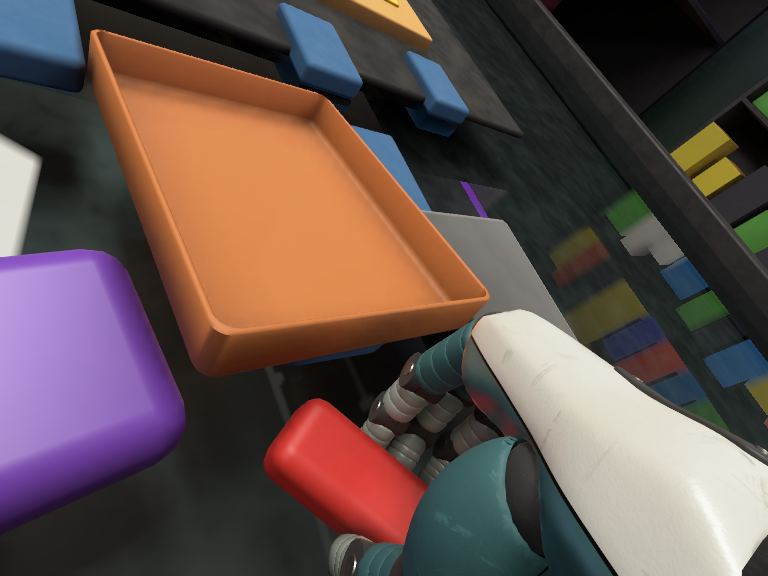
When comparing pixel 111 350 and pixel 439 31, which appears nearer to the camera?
pixel 111 350

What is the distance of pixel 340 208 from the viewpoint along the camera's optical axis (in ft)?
0.940

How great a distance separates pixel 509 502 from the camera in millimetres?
89

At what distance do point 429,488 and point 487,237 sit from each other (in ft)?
0.843

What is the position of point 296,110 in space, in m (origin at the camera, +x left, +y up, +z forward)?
(0.069, 0.139, 0.345)

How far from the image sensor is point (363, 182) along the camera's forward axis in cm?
32.0

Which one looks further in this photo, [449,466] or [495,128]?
[495,128]

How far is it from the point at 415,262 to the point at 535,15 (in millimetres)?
1464

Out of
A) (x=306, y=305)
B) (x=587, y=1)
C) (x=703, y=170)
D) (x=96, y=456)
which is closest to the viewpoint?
(x=96, y=456)

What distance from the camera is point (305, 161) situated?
1.014 feet

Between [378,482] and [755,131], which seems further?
[755,131]

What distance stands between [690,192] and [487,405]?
1.260 meters

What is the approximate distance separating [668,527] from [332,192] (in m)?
0.265

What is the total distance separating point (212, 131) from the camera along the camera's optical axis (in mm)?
276

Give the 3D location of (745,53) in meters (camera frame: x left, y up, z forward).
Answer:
(-2.617, 1.697, 3.180)

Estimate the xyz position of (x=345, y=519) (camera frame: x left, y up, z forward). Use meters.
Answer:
(0.014, -0.084, 0.159)

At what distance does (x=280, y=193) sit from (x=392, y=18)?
407 mm

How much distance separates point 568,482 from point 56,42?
0.996ft

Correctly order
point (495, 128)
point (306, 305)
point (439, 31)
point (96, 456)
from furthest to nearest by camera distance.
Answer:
point (439, 31), point (495, 128), point (306, 305), point (96, 456)

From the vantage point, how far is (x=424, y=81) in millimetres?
521

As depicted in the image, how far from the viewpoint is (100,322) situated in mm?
156

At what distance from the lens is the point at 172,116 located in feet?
0.873

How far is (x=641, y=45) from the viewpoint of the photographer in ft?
10.354
